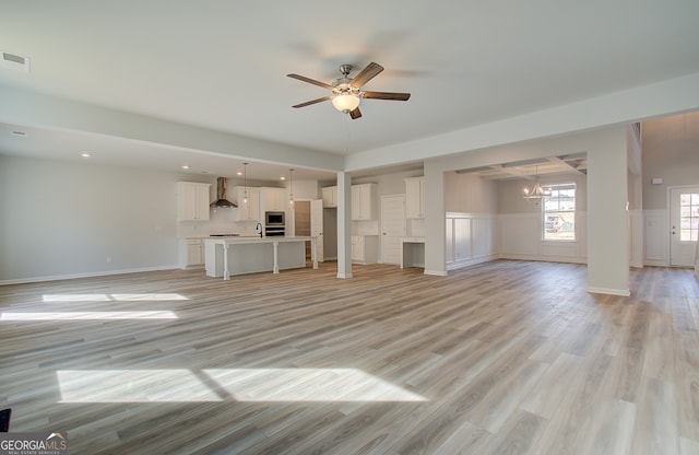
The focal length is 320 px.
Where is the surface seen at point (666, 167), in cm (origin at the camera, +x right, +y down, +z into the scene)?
(870, -163, 875)

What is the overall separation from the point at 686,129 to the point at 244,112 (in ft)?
36.8

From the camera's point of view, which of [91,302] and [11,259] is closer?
[91,302]

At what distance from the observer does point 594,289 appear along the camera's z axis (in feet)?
18.2

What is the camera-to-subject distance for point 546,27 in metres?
2.61

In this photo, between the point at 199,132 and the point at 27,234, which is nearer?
the point at 199,132

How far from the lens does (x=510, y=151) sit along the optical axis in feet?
21.7

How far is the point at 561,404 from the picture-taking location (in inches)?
83.8

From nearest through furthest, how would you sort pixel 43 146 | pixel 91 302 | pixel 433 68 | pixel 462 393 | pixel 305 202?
pixel 462 393
pixel 433 68
pixel 91 302
pixel 43 146
pixel 305 202

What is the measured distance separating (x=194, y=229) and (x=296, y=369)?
8412 mm

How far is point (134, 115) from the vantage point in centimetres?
454

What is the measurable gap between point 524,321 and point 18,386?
4.94 meters

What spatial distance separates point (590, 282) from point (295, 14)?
20.4 feet

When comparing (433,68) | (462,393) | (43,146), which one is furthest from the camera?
(43,146)

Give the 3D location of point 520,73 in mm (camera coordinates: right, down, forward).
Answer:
(1842, -1654, 3439)

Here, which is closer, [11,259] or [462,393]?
[462,393]

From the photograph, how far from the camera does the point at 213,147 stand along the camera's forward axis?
17.7 ft

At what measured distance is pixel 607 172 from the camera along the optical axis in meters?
5.41

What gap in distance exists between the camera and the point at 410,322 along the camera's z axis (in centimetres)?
393

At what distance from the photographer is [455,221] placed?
28.3 ft

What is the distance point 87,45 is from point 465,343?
447 cm

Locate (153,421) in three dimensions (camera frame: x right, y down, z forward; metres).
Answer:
(-1.22, 1.21, 1.99)

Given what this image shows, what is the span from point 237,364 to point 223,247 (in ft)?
18.0
